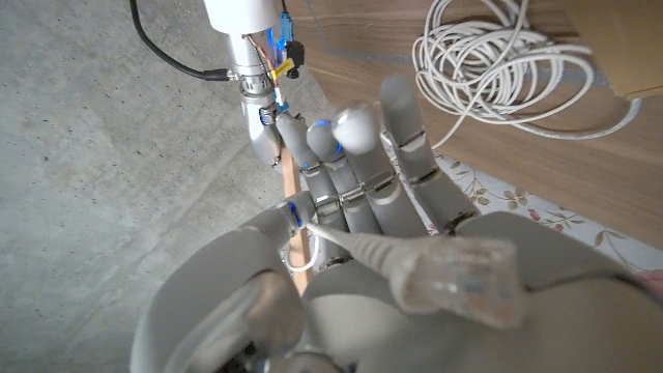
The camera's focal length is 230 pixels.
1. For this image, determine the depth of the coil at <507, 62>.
30.4cm
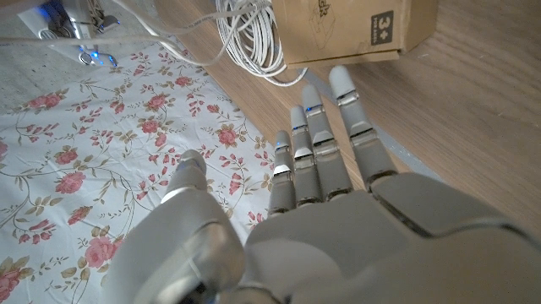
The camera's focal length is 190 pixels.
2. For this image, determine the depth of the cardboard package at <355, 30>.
17.0cm
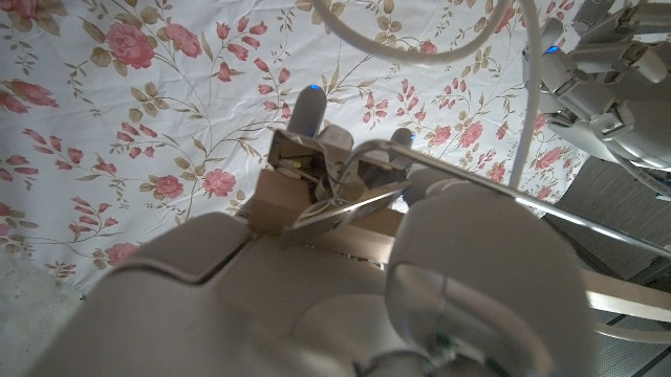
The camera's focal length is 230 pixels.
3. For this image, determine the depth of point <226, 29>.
32.1cm
